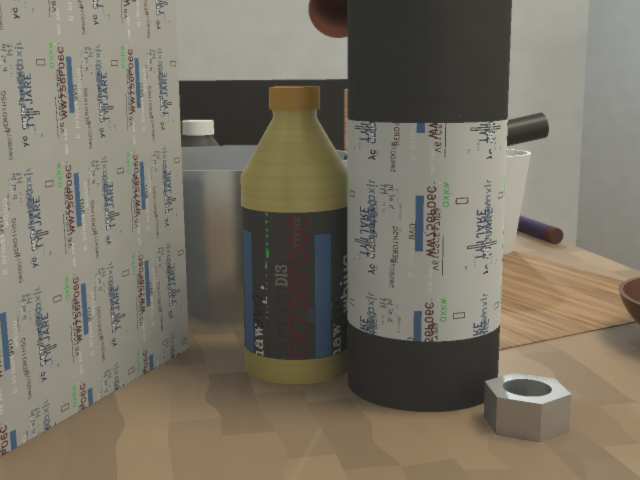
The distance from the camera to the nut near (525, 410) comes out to 16 inches.
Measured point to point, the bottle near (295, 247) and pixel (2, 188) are 6 inches apart.
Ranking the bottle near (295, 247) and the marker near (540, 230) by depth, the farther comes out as the marker.
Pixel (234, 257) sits 23 inches from the camera.
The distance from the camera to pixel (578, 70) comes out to 139 inches.
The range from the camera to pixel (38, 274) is 17 inches.
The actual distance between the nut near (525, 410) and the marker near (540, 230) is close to 20 inches.
